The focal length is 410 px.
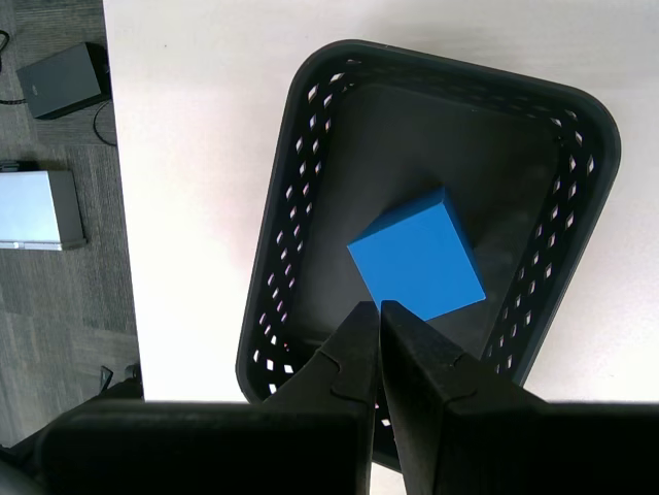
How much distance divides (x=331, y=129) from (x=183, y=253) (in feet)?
0.48

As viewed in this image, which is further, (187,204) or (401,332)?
(187,204)

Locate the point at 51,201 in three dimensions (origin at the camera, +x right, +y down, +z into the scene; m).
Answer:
(-0.872, -0.142, 1.259)

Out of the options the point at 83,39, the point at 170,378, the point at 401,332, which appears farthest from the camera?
the point at 83,39

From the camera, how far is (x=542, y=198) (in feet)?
0.82

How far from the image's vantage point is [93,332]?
4.548 feet

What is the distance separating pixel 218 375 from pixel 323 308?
0.11 m

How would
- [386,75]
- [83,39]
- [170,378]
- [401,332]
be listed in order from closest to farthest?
[401,332] → [386,75] → [170,378] → [83,39]

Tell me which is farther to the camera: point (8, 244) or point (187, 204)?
point (8, 244)

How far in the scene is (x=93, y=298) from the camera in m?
1.36

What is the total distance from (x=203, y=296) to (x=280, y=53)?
18.6 cm

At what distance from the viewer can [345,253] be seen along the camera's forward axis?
0.927 ft

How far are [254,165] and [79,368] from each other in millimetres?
1490

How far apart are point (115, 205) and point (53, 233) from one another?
0.23 meters

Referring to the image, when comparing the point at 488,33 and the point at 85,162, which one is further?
the point at 85,162

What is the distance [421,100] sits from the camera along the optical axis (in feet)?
0.84

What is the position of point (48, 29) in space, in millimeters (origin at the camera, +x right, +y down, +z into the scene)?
(-824, -637, 1178)

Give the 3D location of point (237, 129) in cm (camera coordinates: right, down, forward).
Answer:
(-6.6, -8.3, 28.7)

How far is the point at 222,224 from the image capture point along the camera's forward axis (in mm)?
301

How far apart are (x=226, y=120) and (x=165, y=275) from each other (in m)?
0.13

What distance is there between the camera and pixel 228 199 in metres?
0.30

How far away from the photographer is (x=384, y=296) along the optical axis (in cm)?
21.0

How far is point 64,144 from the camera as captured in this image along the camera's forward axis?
1.28 m
